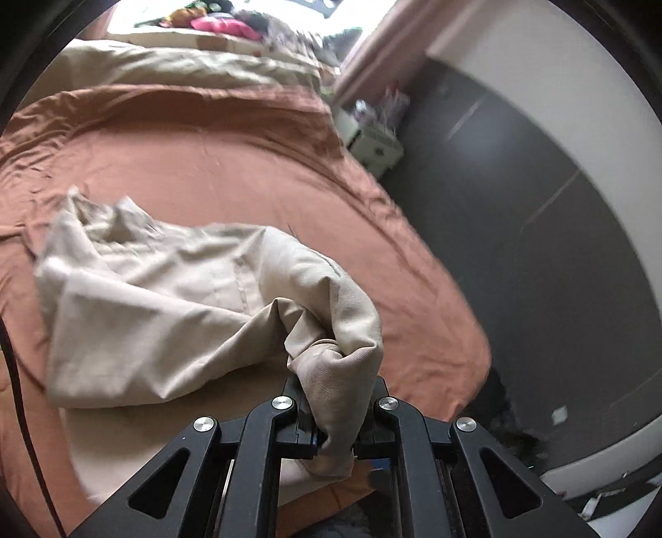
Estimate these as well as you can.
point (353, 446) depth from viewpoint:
7.1 cm
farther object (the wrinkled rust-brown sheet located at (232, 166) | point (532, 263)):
point (532, 263)
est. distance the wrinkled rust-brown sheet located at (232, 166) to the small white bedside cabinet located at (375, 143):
109.6 cm
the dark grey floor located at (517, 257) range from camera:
103.9 cm
